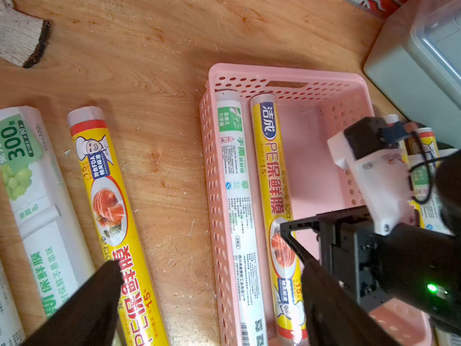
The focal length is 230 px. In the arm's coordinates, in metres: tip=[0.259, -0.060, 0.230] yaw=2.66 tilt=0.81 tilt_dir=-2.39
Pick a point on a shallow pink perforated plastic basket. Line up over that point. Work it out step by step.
Shallow pink perforated plastic basket: at (323, 101)
Spot straight below the gripper: (151, 232)
Offset right in the image ≈ 0.279 m
Offset up in the image ≈ 0.194 m
Image right, in the arm's axes = (cos(yaw), sin(yaw)) = (cos(2.66), sin(2.66)) = (-0.886, 0.463)
Image up, in the arm's axes = (-sin(yaw), cos(yaw)) = (-0.463, -0.886)
Move = offset right × image right + offset up × image up = 0.279 × (-0.886, 0.463) + 0.194 × (-0.463, -0.886) = (-0.337, -0.043) m
Target = tip + move = (0.259, -0.060) + (-0.337, -0.043) = (-0.078, -0.103) m
Distance to move = √((-0.337)² + (-0.043)²) = 0.340 m
Lined up to begin with (within 0.02 m)? 0.340 ≥ 0.02, so no
